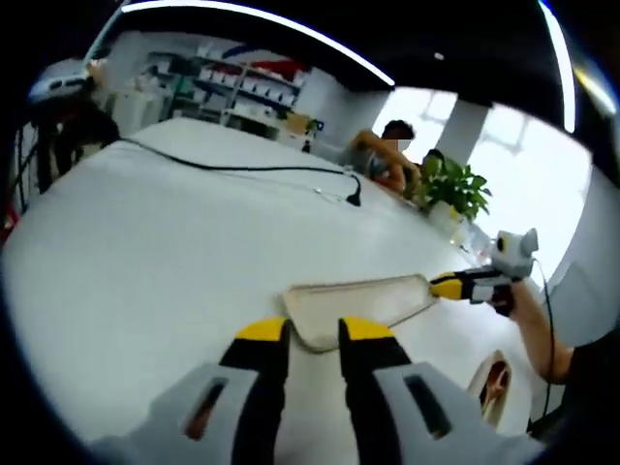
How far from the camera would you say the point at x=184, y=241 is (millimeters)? about 138 millimeters
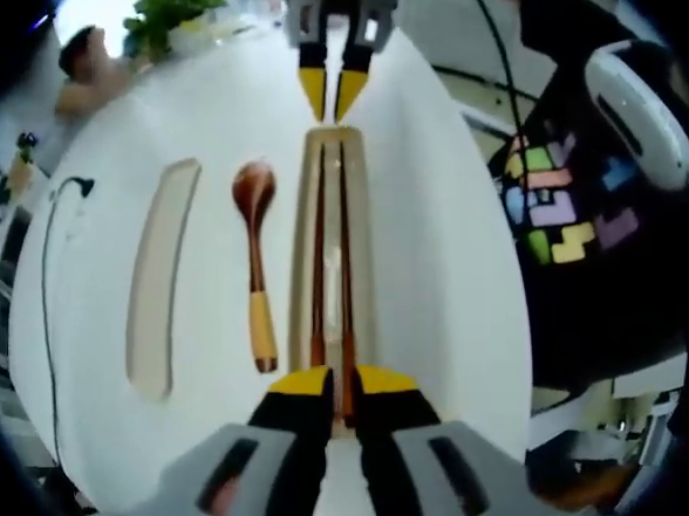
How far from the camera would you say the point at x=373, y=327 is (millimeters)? about 153 millimeters
